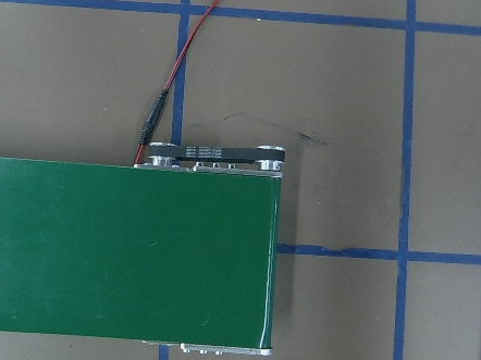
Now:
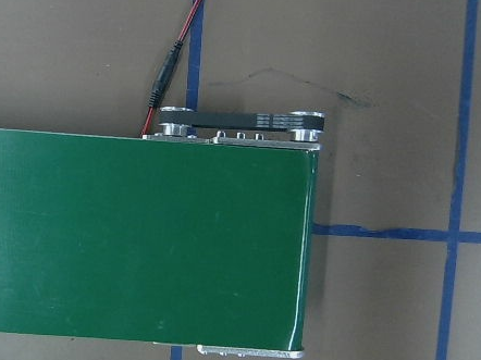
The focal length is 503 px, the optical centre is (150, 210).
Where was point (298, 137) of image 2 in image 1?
[264, 167]
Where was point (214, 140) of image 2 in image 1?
[194, 169]
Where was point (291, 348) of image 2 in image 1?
[261, 346]
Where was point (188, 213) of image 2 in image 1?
[172, 230]
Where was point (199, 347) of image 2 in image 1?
[182, 345]
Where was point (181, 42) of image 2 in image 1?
[166, 91]
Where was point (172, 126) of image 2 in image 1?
[159, 158]
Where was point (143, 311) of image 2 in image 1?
[133, 314]
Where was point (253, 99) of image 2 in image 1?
[227, 138]
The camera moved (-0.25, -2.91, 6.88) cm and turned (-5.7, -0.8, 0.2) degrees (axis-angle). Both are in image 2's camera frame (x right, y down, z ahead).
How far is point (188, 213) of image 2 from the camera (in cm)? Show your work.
In image 1: (172, 230)
Lens distortion: small
Corrected for the turn = (172, 230) rotated by (5.7, 0.8, -0.2) degrees = (179, 180)
Disparity in y = 180 - 213 = -33 px
Pixels from centre = 180 - 210 = -30 px
Depth = (focal length * move down - pixels from centre * move ahead) / disparity = (503 * (-2.91) - (-30) * 6.88) / (-33) = (-1463.73 - (-206.4)) / (-33) = -1257.33 / (-33) = 38.1 cm
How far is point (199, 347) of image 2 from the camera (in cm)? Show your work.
In image 1: (182, 345)
Lens distortion: small
Corrected for the turn = (182, 345) rotated by (5.7, 0.8, -0.2) degrees = (189, 293)
Disparity in y = 293 - 347 = -54 px
Pixels from centre = 293 - 210 = 83 px
Depth = (focal length * move down - pixels from centre * move ahead) / disparity = (503 * (-2.91) - 83 * 6.88) / (-54) = (-1463.73 - 571.04) / (-54) = -2034.77 / (-54) = 37.7 cm
